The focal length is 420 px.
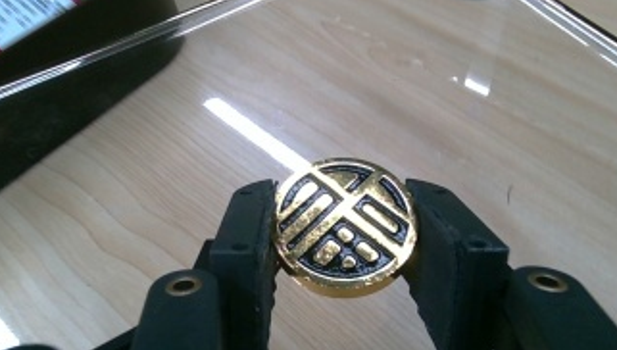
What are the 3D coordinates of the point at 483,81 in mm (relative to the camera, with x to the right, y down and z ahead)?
(101, -54, 242)

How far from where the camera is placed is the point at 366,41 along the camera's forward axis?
264 millimetres

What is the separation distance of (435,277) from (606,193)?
0.169 meters

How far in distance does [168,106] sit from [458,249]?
0.685ft

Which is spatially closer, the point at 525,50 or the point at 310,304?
the point at 310,304

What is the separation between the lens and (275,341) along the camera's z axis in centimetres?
17.2

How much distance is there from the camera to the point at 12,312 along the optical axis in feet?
0.603

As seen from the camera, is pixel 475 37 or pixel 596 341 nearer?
pixel 596 341

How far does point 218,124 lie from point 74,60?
7.8 cm

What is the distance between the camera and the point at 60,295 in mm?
187

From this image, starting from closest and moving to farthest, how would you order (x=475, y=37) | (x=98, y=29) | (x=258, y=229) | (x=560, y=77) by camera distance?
1. (x=258, y=229)
2. (x=98, y=29)
3. (x=560, y=77)
4. (x=475, y=37)

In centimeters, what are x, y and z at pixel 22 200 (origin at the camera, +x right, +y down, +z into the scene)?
(-15.0, 1.4, 21.5)

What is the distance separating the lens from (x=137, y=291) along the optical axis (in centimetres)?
18.6

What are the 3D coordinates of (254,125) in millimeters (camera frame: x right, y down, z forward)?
(-30, -27, 232)

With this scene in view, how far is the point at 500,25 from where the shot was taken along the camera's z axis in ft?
0.873

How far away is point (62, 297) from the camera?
18.6 centimetres

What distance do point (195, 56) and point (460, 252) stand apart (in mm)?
234

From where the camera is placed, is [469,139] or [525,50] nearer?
[469,139]

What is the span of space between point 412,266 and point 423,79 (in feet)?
0.583

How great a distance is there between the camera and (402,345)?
16.9 cm

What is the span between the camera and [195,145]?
8.95 inches

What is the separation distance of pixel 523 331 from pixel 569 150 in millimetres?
186

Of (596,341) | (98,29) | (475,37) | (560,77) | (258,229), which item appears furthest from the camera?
(475,37)
